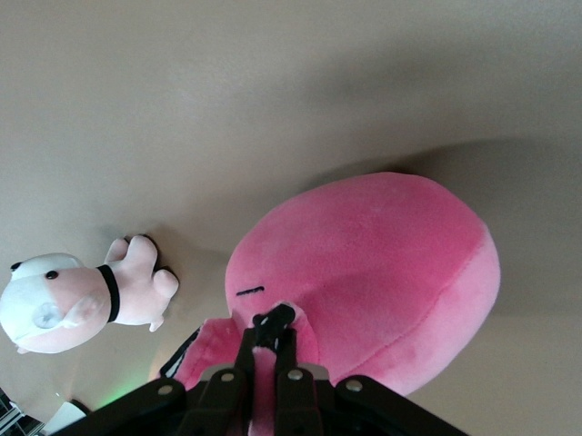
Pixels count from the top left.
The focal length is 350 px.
[request] Find the depth of the point at [33, 244]. No need to be exact. Tell me briefly.
[reply] Looks like 26 in.
[request] the point at [478, 237] vs the point at [33, 392], which is further away
Answer in a sentence.
[reply] I think the point at [33, 392].
[request] What's the camera depth reading for the point at [73, 152]? No need to be exact. Tell me briefly.
[reply] 18 in from the camera.
[request] i need the depth for the pink toy near [382, 272]
No need to be exact. Answer in a sentence.
[reply] The pink toy near [382, 272] sits about 7 in away.
[request] How far off is the point at [92, 278] from whoever took this picture? No need to be exact. Tell me briefly.
[reply] Depth: 16 in.
[request] Work out how far the point at [217, 163] is from the camera's viewpoint. No need to be exact. Tell me briefly.
[reply] About 14 in from the camera.
[request] From the viewpoint of this shot, is the point at [433, 411] under 6 in away? Yes or no?
[reply] No
